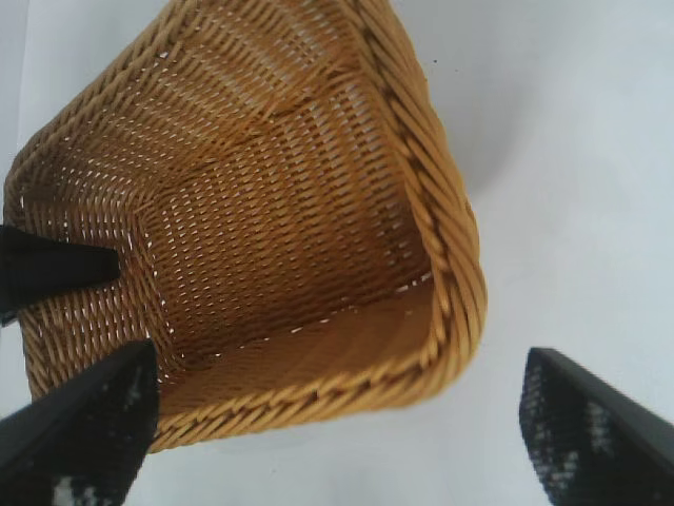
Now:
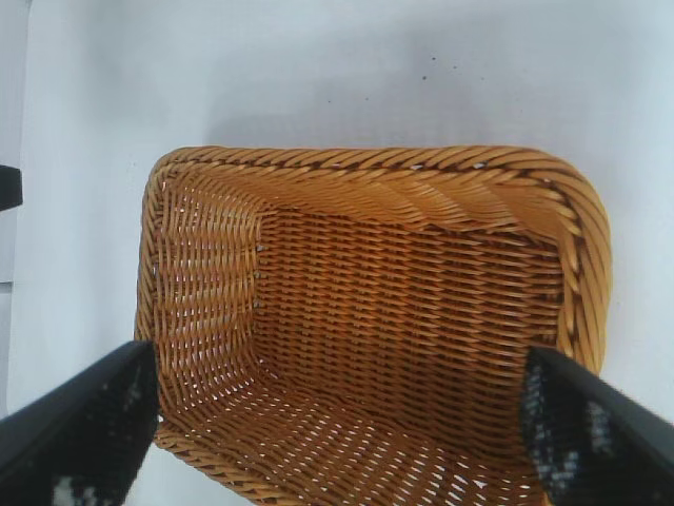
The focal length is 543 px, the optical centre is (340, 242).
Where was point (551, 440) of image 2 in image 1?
on the gripper
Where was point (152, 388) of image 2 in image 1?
on the gripper
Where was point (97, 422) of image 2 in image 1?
on the gripper
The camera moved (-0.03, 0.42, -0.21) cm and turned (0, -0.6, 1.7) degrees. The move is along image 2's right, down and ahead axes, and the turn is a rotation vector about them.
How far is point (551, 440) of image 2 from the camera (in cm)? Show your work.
Same point in image 1: it moves with the camera, so can't triangulate
Estimated depth ≈ 10.9 cm
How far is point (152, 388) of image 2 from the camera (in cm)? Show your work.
Same point in image 1: it moves with the camera, so can't triangulate
Estimated depth ≈ 11.8 cm
